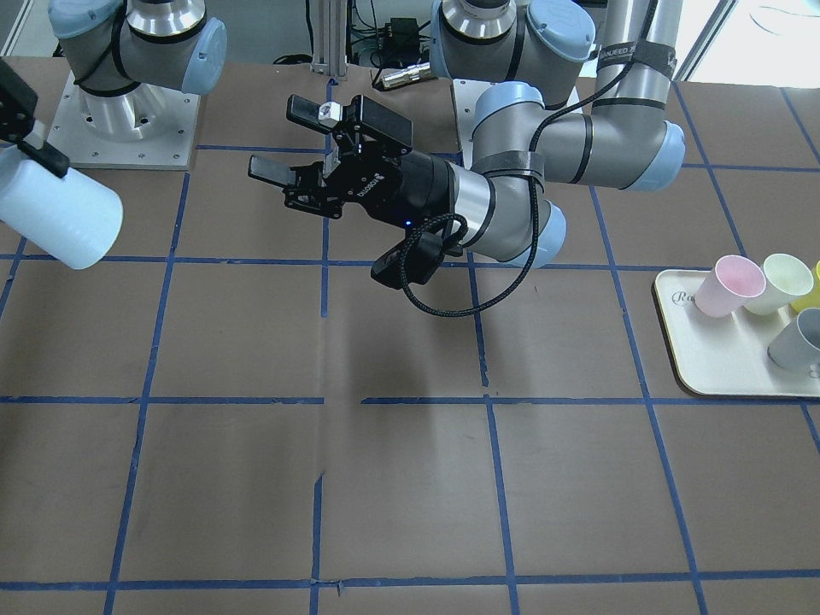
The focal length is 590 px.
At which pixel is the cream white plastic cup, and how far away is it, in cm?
(787, 278), 92.9 cm
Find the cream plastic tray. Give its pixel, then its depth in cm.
(727, 354), 91.3 cm
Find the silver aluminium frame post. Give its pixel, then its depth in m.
(330, 30), 1.111 m
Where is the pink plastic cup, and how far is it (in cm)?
(733, 281), 93.3 cm
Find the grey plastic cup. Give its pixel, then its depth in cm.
(806, 341), 86.2 cm
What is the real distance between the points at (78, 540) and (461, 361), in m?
0.568
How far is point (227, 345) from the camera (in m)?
0.893
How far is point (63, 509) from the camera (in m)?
0.765
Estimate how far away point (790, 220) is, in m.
1.054
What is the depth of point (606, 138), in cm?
62.5
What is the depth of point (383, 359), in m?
0.889
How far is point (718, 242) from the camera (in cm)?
103.3
